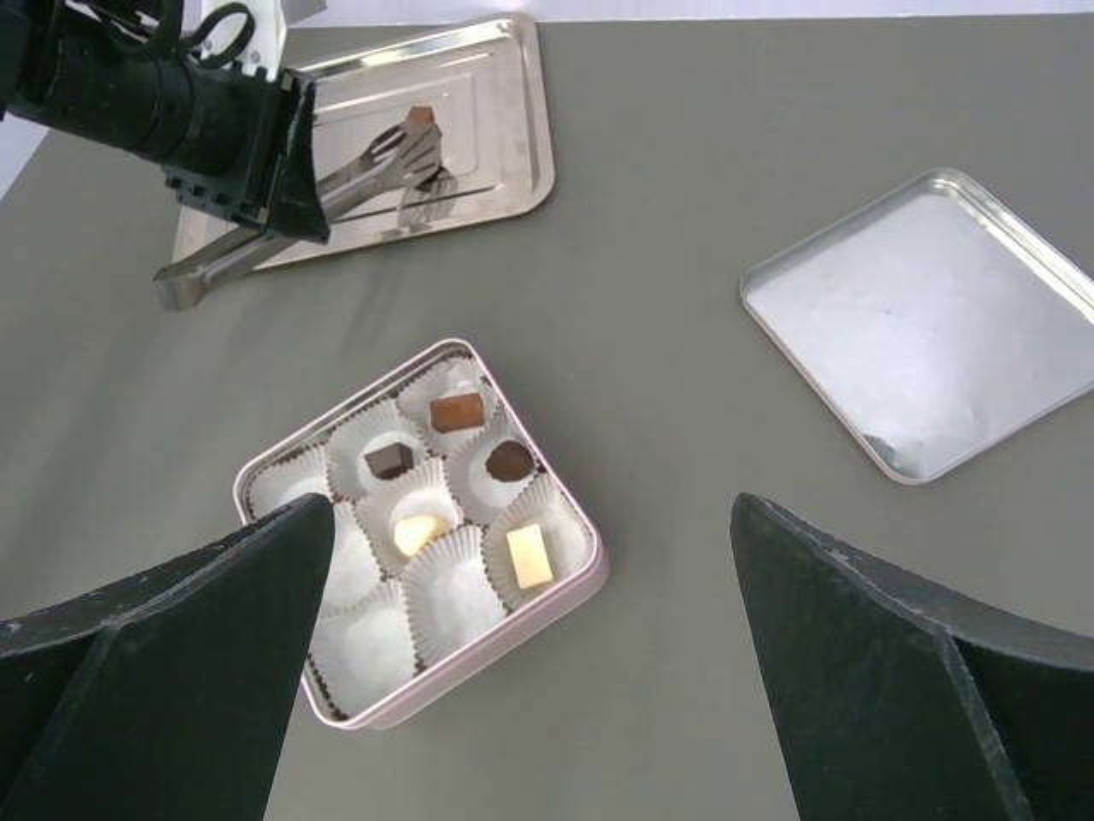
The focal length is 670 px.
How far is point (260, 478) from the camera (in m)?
0.44
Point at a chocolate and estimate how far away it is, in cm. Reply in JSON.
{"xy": [510, 462], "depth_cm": 43.5}
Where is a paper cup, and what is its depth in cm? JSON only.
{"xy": [378, 428], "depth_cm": 45.7}
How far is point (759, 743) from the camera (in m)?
0.36
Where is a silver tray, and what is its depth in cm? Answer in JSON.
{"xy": [929, 315], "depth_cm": 44.5}
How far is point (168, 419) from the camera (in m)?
0.53
